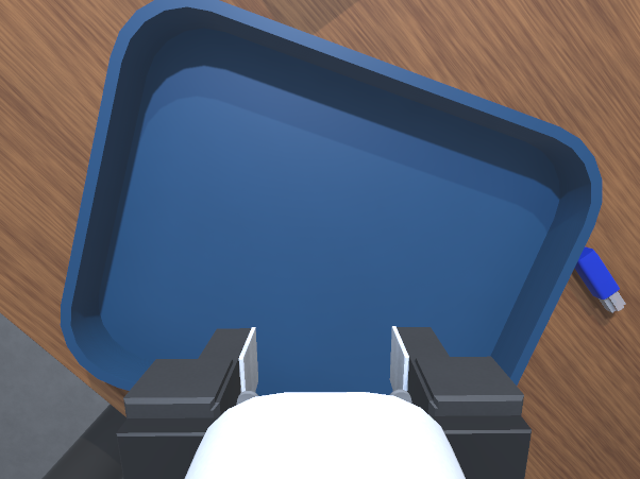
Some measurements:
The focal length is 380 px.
(1) Which way is the spot at (449, 52) from the gripper, left or right?
Options: left | right
Solution: right
(2) What's the sideways correction so the jaws line up with the tray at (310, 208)?
Solution: left: 0.9 cm
(3) How much lateral travel brings the tool tip in line with the plug?
Options: left: 19.9 cm | right: 19.9 cm
Solution: right: 19.9 cm
(4) Distance from the end of the fingers to the spot at (512, 23), please.
Options: 41.3 cm | 111.4 cm | 25.2 cm | 67.9 cm
Solution: 25.2 cm
(5) How far must you still advance to be level with the spot at (276, 309)?
Options: 14.4 cm | 51.0 cm | 7.7 cm | 27.1 cm
Solution: 14.4 cm
(6) How far must I push the gripper forward so the fingertips line up with the tray?
Options: 22.6 cm | 34.7 cm | 14.7 cm
Solution: 14.7 cm
(7) In the gripper's own frame, what's the up/down move from the current aim to the spot at (449, 52)?
Options: up: 13.8 cm | down: 13.8 cm
Solution: up: 13.8 cm
(8) If the gripper were to line up with the spot at (276, 309), would it shift left or right?
Options: right | left
Solution: left
